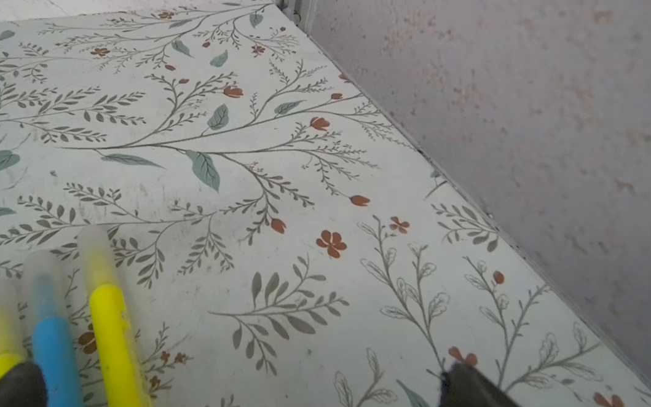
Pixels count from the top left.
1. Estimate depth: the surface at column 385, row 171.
29.2 centimetres
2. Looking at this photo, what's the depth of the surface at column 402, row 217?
26.8 centimetres
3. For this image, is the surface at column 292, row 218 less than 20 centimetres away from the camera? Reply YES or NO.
NO
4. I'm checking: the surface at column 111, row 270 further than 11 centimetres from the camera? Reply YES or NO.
YES
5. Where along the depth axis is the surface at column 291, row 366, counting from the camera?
19.2 centimetres
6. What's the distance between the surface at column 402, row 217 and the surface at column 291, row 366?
11.5 centimetres
